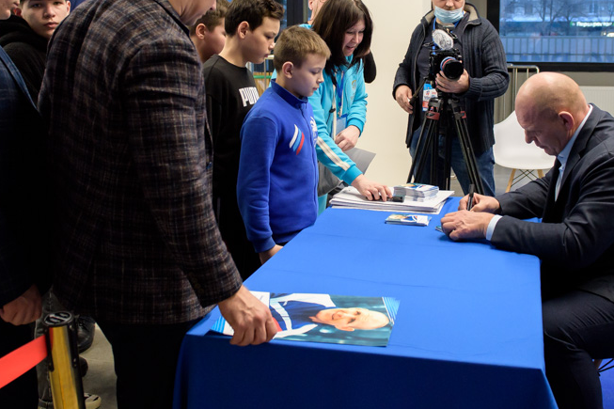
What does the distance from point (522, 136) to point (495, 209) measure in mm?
3267

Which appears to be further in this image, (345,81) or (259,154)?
(345,81)

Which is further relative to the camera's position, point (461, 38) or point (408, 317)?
point (461, 38)

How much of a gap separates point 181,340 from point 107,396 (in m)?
1.29

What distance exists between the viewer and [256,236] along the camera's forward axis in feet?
6.81

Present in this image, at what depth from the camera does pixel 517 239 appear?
6.39 ft

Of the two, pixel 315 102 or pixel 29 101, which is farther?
pixel 315 102

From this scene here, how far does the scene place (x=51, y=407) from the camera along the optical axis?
239 centimetres

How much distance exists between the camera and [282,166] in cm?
216

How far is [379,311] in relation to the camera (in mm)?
1479

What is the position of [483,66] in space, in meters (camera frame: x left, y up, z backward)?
(-0.90, 0.70, -3.71)

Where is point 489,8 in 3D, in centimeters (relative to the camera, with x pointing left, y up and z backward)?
(-227, 243, -906)

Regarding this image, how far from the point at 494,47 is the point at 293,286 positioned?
95.9 inches

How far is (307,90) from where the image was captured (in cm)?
219

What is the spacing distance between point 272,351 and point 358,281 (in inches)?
15.7

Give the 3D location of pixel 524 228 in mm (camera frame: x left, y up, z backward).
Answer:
(-572, -64, -1944)

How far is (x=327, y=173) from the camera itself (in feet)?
9.16

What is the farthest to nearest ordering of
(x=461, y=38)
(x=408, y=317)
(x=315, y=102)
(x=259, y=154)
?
(x=461, y=38) → (x=315, y=102) → (x=259, y=154) → (x=408, y=317)

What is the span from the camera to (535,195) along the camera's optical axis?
243cm

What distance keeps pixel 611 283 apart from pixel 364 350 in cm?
97

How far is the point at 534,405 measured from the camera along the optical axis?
123cm

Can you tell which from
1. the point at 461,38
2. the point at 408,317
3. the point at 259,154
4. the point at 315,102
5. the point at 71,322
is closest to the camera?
the point at 71,322

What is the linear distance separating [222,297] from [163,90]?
1.17 ft
